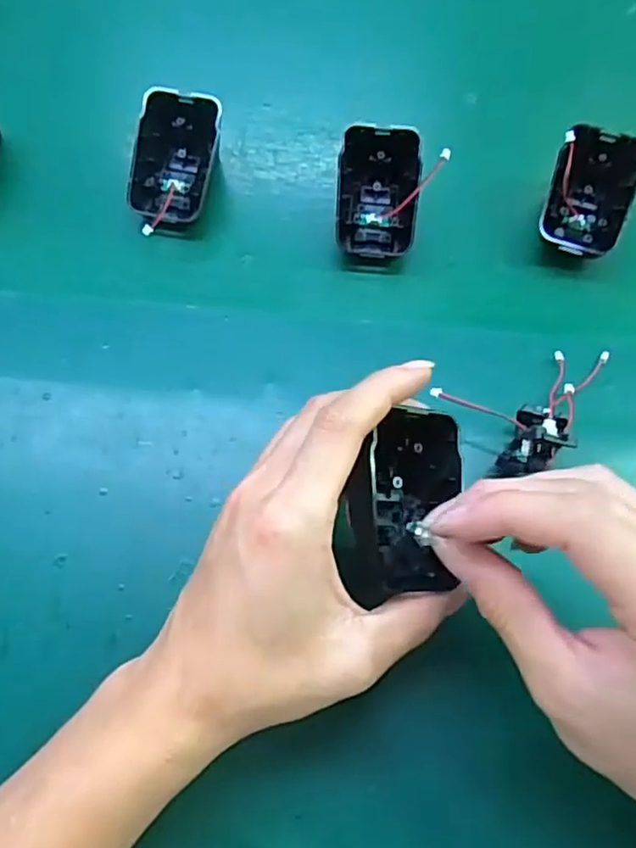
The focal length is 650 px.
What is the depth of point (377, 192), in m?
0.346
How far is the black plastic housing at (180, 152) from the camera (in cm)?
36.8
